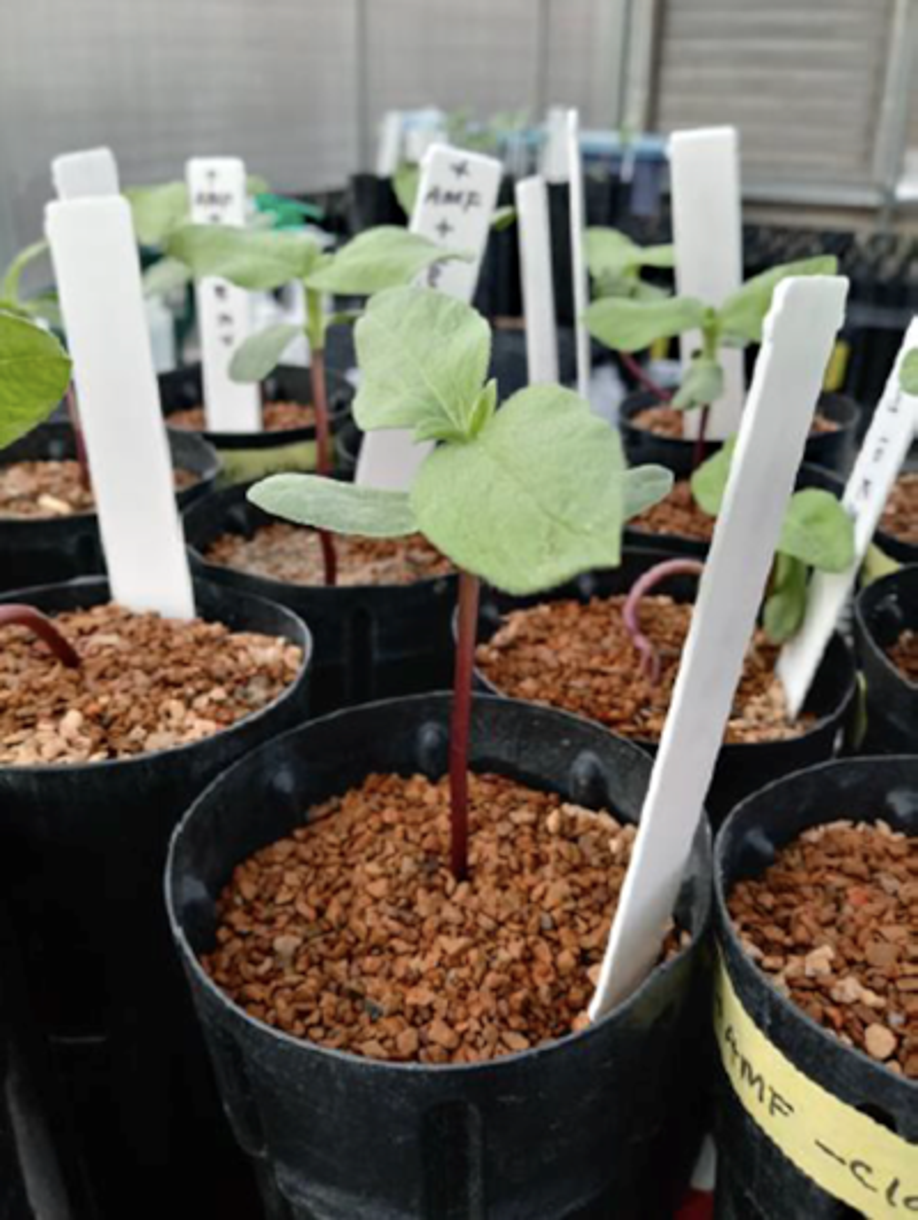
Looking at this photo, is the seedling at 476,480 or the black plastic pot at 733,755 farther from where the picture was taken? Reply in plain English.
It would be the black plastic pot.

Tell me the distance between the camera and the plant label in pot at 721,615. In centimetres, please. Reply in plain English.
Approximately 28.8 centimeters.

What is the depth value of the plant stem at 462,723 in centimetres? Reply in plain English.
Depth: 34.5 centimeters.

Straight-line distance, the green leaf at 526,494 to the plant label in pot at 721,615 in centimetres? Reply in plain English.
It comes to 4.2 centimeters.

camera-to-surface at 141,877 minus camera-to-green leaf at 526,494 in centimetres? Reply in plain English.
Looks like 10.7 centimeters.

